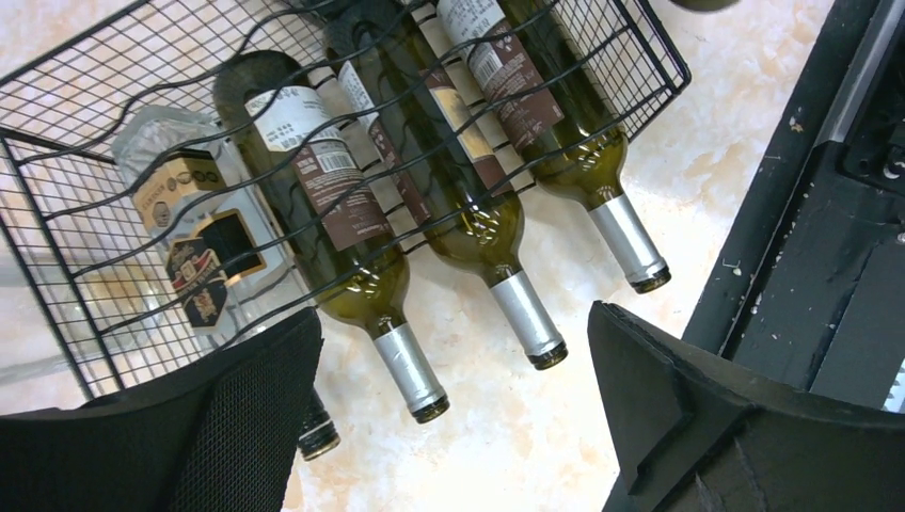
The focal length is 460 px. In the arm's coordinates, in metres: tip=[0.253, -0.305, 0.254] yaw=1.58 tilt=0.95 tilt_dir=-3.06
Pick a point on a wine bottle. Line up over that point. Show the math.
Wine bottle: at (363, 299)
Going straight down, the gripper lands at: (487, 302)
Error right in the image ≈ -0.083 m
Error up in the image ≈ 0.004 m
Image right, in the arm's axes = (cos(yaw), sin(yaw)) = (cos(1.58), sin(1.58)) = (-0.009, 1.000)
Image up, in the arm's axes = (-sin(yaw), cos(yaw)) = (-1.000, -0.009)
Move = error right × image right + error up × image up = -0.083 × (-0.009, 1.000) + 0.004 × (-1.000, -0.009) = (-0.003, -0.083) m
Goal = tip + move = (0.253, -0.305) + (-0.003, -0.083) = (0.250, -0.388) m
Length of the move = √((-0.003)² + (-0.083)²) = 0.083 m
Lined up to begin with (within 0.02 m)? 0.083 ≥ 0.02, so no
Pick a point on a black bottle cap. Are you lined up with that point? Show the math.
Black bottle cap: at (551, 357)
Going straight down, the gripper lands at: (487, 302)
Error right in the image ≈ 0.047 m
Error up in the image ≈ -0.036 m
Image right, in the arm's axes = (cos(yaw), sin(yaw)) = (cos(1.58), sin(1.58)) = (-0.009, 1.000)
Image up, in the arm's axes = (-sin(yaw), cos(yaw)) = (-1.000, -0.009)
Move = error right × image right + error up × image up = 0.047 × (-0.009, 1.000) + (-0.036) × (-1.000, -0.009) = (0.036, 0.047) m
Goal = tip + move = (0.253, -0.305) + (0.036, 0.047) = (0.289, -0.258) m
Length of the move = √(0.036² + 0.047²) = 0.059 m
Lined up (within 0.02 m)? 0.059 ≥ 0.02, so no
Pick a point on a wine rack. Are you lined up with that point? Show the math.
Wine rack: at (142, 61)
Going straight down, the gripper lands at: (487, 302)
Error right in the image ≈ -0.311 m
Error up in the image ≈ 0.216 m
Image right, in the arm's axes = (cos(yaw), sin(yaw)) = (cos(1.58), sin(1.58)) = (-0.009, 1.000)
Image up, in the arm's axes = (-sin(yaw), cos(yaw)) = (-1.000, -0.009)
Move = error right × image right + error up × image up = -0.311 × (-0.009, 1.000) + 0.216 × (-1.000, -0.009) = (-0.213, -0.313) m
Goal = tip + move = (0.253, -0.305) + (-0.213, -0.313) = (0.040, -0.618) m
Length of the move = √((-0.213)² + (-0.313)²) = 0.379 m
Lined up (within 0.02 m)? 0.379 ≥ 0.02, so no
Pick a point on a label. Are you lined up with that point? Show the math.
Label: at (187, 176)
Going straight down, the gripper lands at: (487, 302)
Error right in the image ≈ -0.208 m
Error up in the image ≈ 0.089 m
Image right, in the arm's axes = (cos(yaw), sin(yaw)) = (cos(1.58), sin(1.58)) = (-0.009, 1.000)
Image up, in the arm's axes = (-sin(yaw), cos(yaw)) = (-1.000, -0.009)
Move = error right × image right + error up × image up = -0.208 × (-0.009, 1.000) + 0.089 × (-1.000, -0.009) = (-0.087, -0.209) m
Goal = tip + move = (0.253, -0.305) + (-0.087, -0.209) = (0.166, -0.514) m
Length of the move = √((-0.087)² + (-0.209)²) = 0.226 m
Lined up (within 0.02 m)? 0.226 ≥ 0.02, so no
